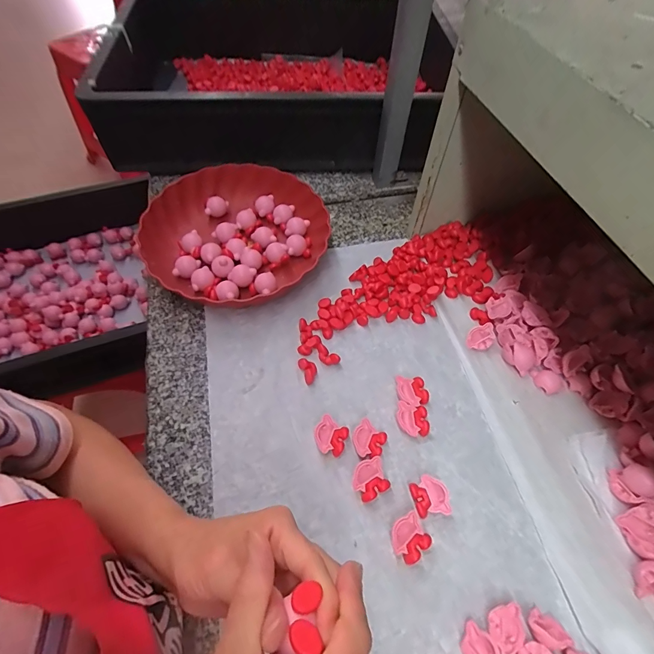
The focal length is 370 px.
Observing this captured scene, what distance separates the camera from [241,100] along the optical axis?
491 mm

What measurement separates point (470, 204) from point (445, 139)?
119 mm

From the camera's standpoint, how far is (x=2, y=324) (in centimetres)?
70.6

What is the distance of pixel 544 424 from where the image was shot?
1.290 ft

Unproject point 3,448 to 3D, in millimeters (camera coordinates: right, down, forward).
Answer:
(-206, 78, 235)

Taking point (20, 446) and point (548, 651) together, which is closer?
point (20, 446)

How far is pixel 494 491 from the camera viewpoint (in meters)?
0.371

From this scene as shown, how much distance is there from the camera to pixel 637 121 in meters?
0.214

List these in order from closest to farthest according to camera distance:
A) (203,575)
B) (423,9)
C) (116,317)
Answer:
(203,575) < (423,9) < (116,317)

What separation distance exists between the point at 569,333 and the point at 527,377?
73 millimetres

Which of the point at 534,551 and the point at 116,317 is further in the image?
the point at 116,317

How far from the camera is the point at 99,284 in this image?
0.757 metres

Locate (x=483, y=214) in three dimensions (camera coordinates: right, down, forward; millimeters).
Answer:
(218, -156, 513)

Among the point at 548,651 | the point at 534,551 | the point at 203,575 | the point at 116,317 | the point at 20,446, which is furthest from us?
the point at 116,317

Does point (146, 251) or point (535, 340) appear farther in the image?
point (146, 251)

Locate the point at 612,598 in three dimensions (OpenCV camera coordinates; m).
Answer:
(0.246, 0.233, 0.318)

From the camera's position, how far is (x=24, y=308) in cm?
72.0

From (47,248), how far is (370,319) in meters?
0.778

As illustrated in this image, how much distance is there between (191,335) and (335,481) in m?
0.243

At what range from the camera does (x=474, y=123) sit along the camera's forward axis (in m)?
0.400

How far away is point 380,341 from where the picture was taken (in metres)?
0.460

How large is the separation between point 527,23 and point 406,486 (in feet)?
1.341

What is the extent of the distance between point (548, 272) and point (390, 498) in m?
0.344
